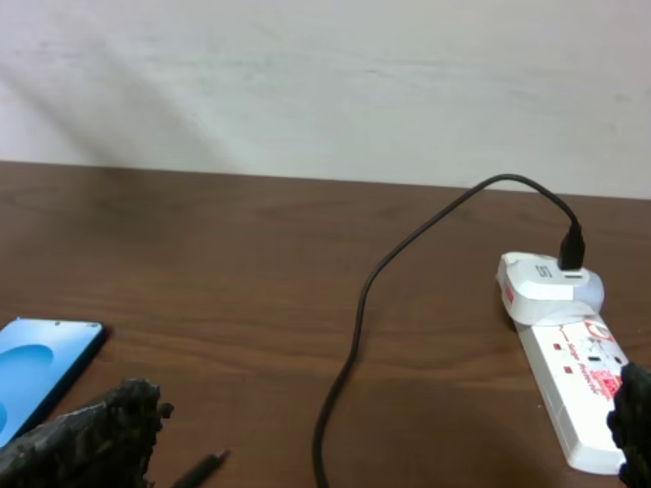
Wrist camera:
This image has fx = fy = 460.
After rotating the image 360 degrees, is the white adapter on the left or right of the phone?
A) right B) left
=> A)
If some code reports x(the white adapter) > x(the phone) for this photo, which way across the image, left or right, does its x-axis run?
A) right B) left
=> A)
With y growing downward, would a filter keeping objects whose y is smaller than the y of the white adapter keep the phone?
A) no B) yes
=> A)
